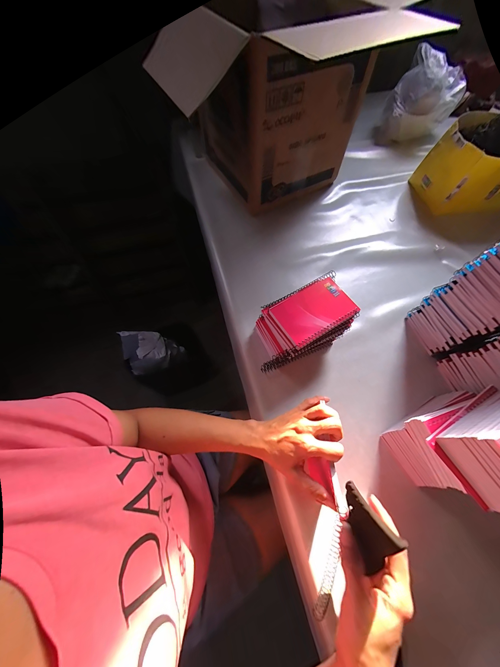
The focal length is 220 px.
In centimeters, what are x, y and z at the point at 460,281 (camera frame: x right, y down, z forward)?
(32.6, -8.1, 34.6)

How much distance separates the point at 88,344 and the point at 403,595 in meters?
1.72

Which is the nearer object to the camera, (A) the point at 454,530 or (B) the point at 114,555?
(B) the point at 114,555

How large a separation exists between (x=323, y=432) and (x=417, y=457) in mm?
147

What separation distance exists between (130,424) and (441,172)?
2.817 ft

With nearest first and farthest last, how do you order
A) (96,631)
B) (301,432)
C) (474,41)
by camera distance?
(96,631)
(301,432)
(474,41)

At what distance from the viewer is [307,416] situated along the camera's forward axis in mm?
309

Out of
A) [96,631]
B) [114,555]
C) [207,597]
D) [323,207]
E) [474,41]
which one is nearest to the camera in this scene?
[96,631]

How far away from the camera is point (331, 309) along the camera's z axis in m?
0.37

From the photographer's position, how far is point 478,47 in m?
0.80

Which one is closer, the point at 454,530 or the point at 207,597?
the point at 454,530

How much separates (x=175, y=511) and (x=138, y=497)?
9.5 cm

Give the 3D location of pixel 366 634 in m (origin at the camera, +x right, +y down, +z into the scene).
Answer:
(0.101, 0.260, 0.193)

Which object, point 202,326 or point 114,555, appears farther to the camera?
point 202,326

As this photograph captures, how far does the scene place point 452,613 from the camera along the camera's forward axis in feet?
0.93

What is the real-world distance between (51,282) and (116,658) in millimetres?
1440

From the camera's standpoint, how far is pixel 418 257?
0.53 m

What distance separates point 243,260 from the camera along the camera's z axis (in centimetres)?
58.2

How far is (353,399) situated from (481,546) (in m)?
0.25

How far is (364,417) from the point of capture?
0.39 m

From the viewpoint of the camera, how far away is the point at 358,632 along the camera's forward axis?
7.71 inches

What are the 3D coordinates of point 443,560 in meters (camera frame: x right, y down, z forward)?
(0.271, 0.318, 0.313)

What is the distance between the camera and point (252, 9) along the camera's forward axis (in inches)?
18.98
